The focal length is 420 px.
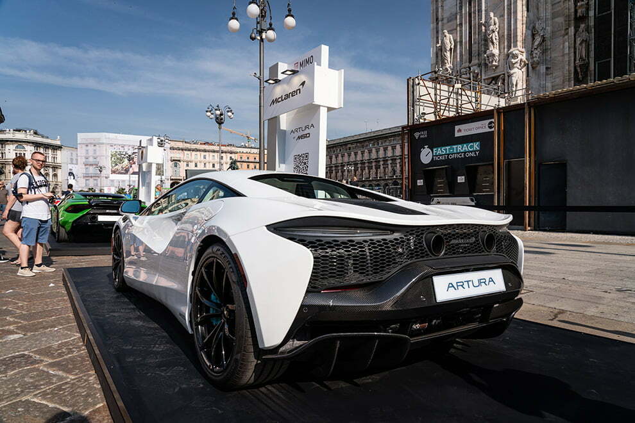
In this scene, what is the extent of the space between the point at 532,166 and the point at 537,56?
16.4 metres

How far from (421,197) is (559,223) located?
18.7 feet

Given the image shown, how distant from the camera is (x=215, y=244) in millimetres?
2133

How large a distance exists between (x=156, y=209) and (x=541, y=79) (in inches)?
1155

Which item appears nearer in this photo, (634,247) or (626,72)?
(634,247)

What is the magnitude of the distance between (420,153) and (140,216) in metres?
15.8

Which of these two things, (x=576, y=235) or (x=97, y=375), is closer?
(x=97, y=375)

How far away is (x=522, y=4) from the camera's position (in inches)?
1065

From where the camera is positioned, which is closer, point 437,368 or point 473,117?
point 437,368

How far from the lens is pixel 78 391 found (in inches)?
85.0

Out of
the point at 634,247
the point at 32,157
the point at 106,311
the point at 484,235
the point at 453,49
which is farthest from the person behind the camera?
the point at 453,49

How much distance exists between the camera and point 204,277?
2227 millimetres

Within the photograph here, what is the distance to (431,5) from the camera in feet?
107

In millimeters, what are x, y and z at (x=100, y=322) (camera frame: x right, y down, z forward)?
(-1565, 798, 3062)

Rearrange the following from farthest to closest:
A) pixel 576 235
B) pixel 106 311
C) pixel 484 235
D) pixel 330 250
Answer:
pixel 576 235 > pixel 106 311 > pixel 484 235 > pixel 330 250

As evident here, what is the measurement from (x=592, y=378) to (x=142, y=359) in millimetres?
2438

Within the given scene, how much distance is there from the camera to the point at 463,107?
20719 millimetres

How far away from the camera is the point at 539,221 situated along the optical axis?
14164 mm

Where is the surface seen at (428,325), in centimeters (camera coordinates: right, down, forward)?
(51, 53, 198)

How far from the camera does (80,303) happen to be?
341 cm

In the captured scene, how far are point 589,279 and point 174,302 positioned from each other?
5.16 meters

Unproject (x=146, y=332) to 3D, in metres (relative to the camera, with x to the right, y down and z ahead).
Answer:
(-1.16, 0.82, 2.88)

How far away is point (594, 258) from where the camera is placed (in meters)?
7.38
